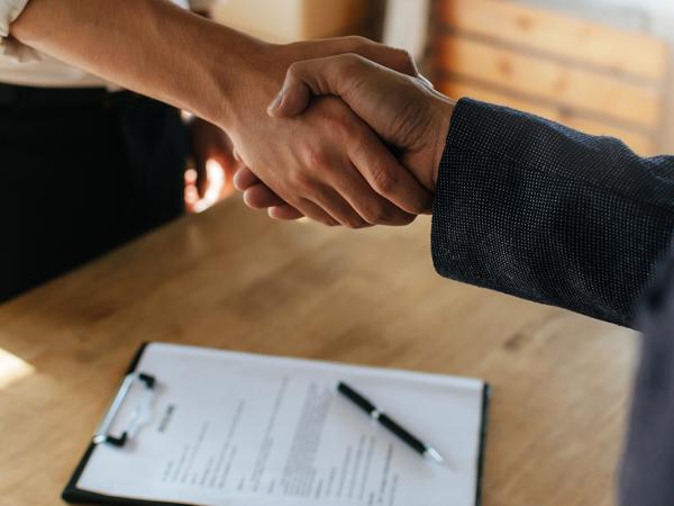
Give me the range from the camera to the black clipboard clip at [117, 406]. Answer in m. Digits only.
Answer:
1.25
How far do you reckon the black clipboard clip at [117, 406] is from the black pen at [389, 423] (m)? Digits only.
Answer:
0.25
